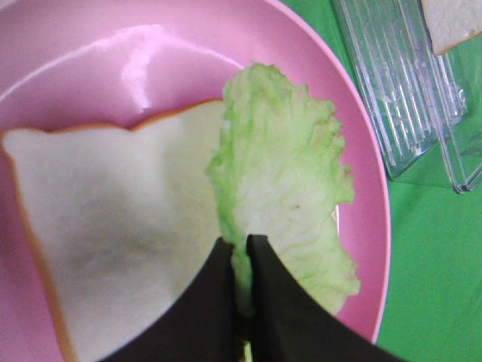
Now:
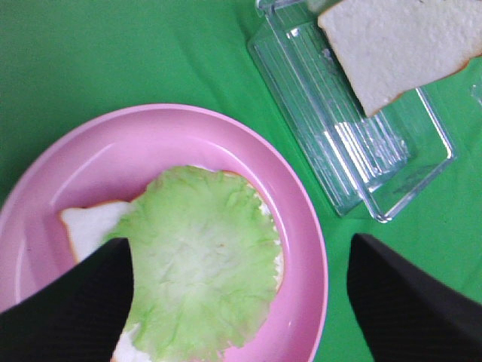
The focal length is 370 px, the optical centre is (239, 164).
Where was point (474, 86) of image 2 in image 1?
out of view
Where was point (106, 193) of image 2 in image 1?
[88, 111]
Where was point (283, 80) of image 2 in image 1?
out of view
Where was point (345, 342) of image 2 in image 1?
[381, 335]
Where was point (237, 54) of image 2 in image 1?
out of view
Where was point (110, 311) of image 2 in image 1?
on the gripper
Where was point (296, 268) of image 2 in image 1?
[345, 247]
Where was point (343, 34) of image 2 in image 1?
out of view
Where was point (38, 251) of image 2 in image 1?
out of view
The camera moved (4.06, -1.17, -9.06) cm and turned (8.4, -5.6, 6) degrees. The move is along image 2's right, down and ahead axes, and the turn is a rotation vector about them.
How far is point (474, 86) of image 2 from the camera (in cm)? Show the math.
In image 1: out of view, so can't triangulate
Depth: about 49.6 cm
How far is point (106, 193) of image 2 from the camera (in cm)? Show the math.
In image 1: (88, 111)
Lens distortion: small
Corrected for the turn = (88, 111) rotated by (-8.4, 5.6, -6) degrees = (128, 180)
Shift in x = 128 - 106 = 22 px
Pixels from centre = 128 - 239 = -111 px
Depth = (focal length * move right - pixels from centre * move ahead) / shift = (370 * 4.06 - (-111) * (-9.06)) / 22 = (1502.2 - 1005.66) / 22 = 496.54 / 22 = 22.6 cm
